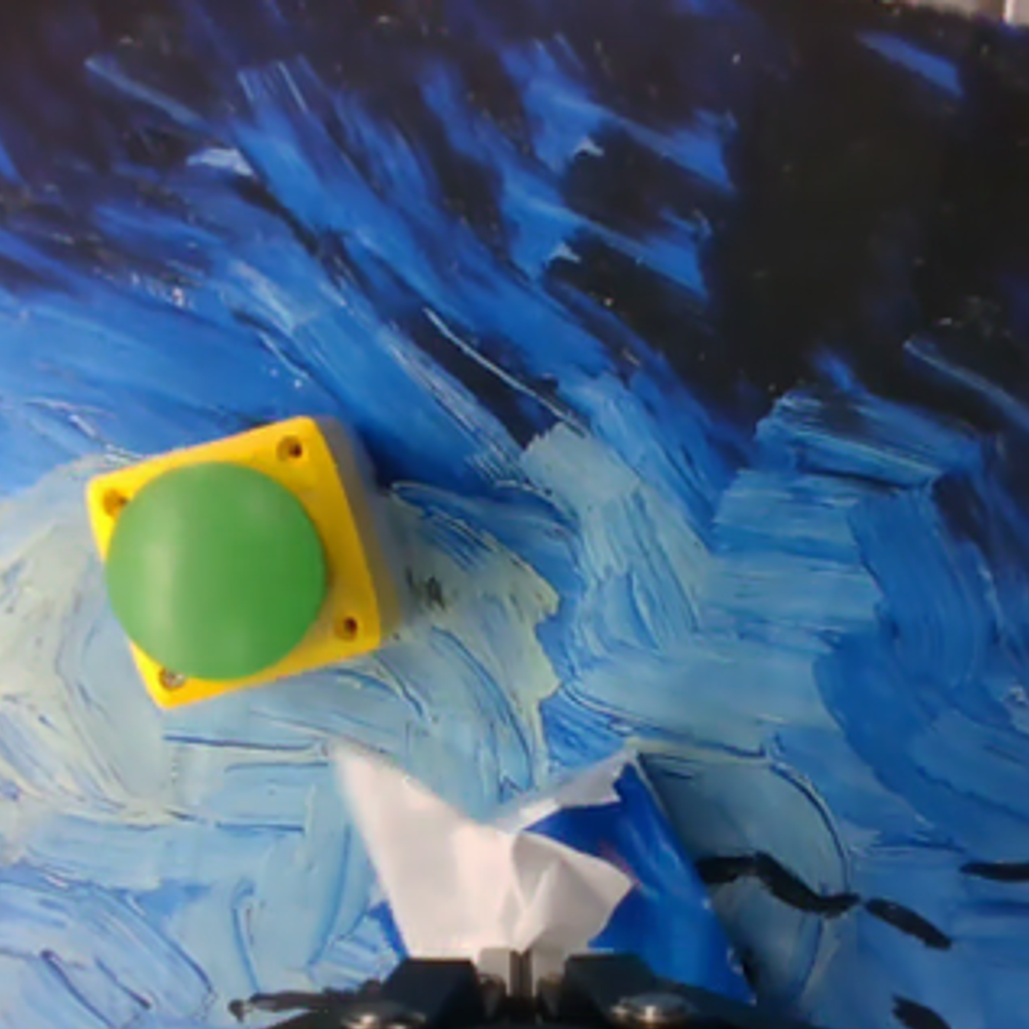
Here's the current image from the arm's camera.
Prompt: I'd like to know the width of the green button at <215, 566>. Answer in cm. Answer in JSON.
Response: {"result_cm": 5.8}

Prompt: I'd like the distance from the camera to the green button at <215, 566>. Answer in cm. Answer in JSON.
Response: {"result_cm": 38.9}

